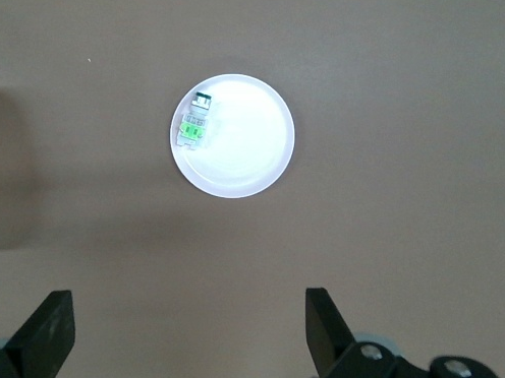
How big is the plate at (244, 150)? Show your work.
True size ≈ 18.4 cm
Edge pixels: (232, 74), (232, 197)
Apparent size = 197 - 74 = 123 px
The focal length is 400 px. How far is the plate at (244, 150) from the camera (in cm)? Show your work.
Depth = focal length × true size / apparent size = 400 × 18.4 / 123 = 59.8 cm
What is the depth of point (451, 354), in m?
0.625
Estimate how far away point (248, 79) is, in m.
0.580
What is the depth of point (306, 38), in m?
0.585
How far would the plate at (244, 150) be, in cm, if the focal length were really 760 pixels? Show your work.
Depth = focal length × true size / apparent size = 760 × 18.4 / 123 = 113.7 cm
